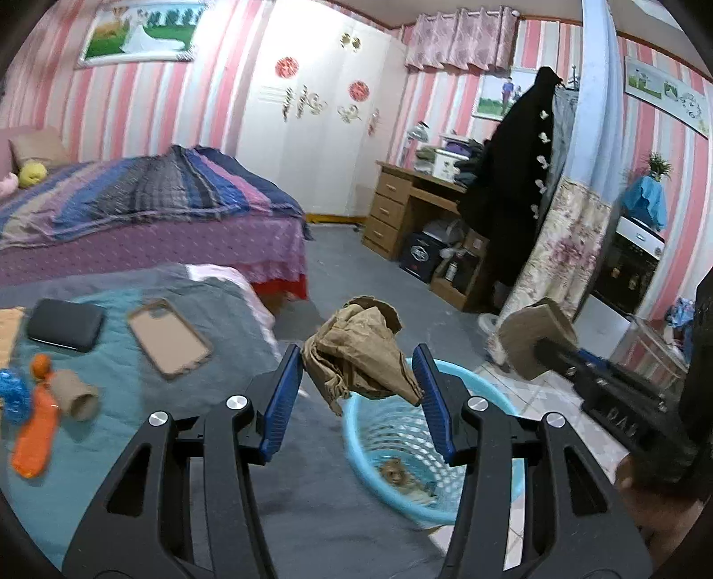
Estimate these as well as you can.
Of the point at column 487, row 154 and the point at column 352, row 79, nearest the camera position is the point at column 487, row 154.
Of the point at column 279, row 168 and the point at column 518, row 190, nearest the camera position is the point at column 518, row 190.
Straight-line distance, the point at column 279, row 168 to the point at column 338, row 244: eighty-five centimetres.
